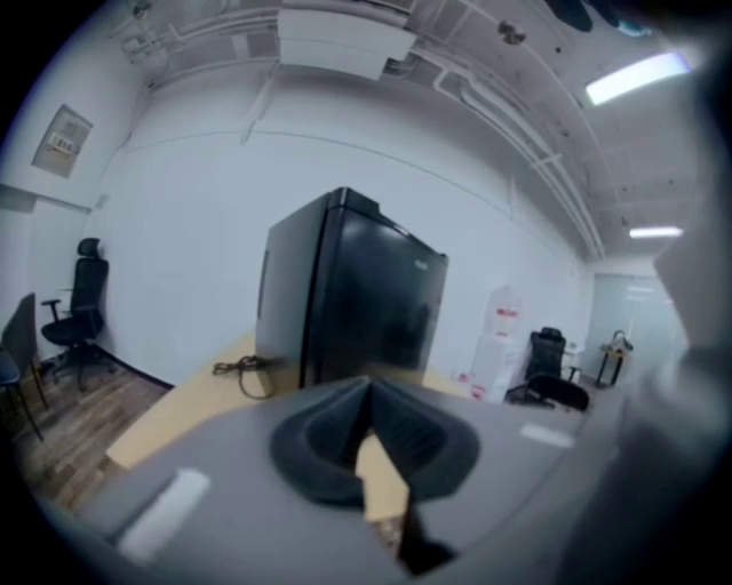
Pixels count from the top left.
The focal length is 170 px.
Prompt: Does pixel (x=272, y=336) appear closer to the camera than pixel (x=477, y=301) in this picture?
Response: yes

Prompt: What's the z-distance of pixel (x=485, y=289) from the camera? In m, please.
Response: 1.44 meters

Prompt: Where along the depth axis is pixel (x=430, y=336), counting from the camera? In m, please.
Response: 0.48 meters

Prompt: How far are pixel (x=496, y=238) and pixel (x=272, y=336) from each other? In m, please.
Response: 1.99 meters

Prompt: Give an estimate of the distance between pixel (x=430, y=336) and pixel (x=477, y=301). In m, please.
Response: 1.24 meters

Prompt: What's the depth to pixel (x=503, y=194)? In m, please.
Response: 1.49 meters

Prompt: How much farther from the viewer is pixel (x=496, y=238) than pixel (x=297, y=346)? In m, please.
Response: 1.22 meters

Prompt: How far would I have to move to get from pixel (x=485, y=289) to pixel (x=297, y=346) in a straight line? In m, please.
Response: 1.71 meters

